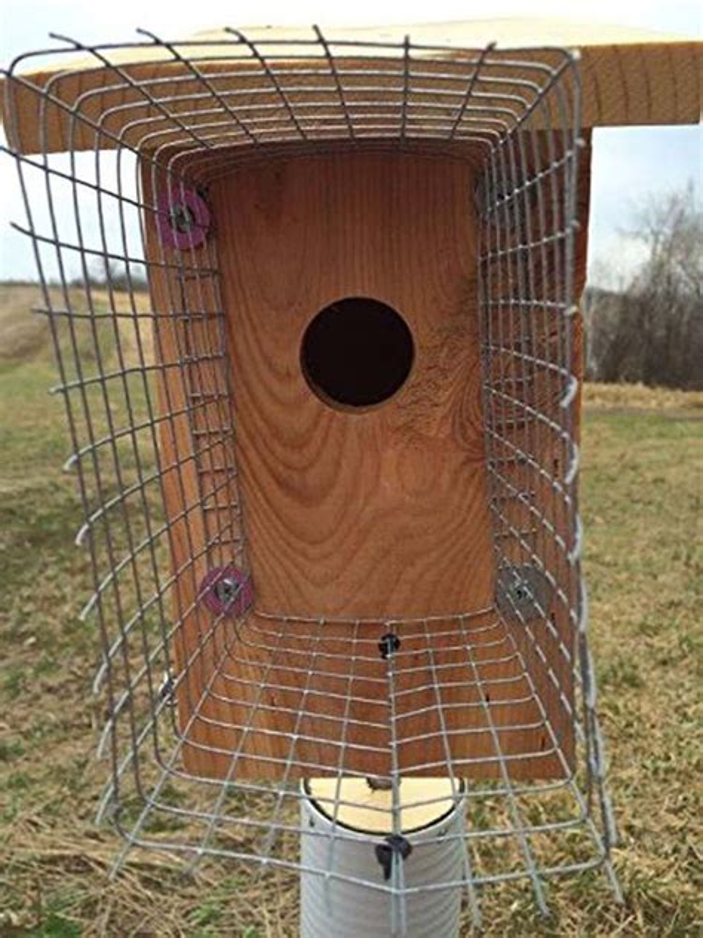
Is the circular entrance hole more remote from the camera than the pink washer at pixel (183,218)?
Yes.
How far back from the lens is the birdhouse front panel at pixel (371,457) in inches? A rough figure will do. Digits only.
20
In the actual world, the birdhouse front panel at pixel (371,457) is how far from the circular entrance hole at pixel (356,352) in inches? A rough figure will do. Digits only.
3
Need depth of the spot at pixel (190,561) from the camera. [inches] A rough figure will do. Digits only.
20
Estimate the distance that separates the spot at pixel (312,174) and the spot at pixel (276,567). [inches] A rough figure will do. Digits only.
5
Now find how far the spot at pixel (190,561) is from the pink washer at pixel (183,218). [inches] A rough figure will do. Digits only.
4
What distance is the spot at pixel (312,174) from the camera at in inches? A rough figure will do. Digits only.
19
Estimate how far from the lens the spot at pixel (166,201) is. [inches] A rough figure will do. Digits only.
19
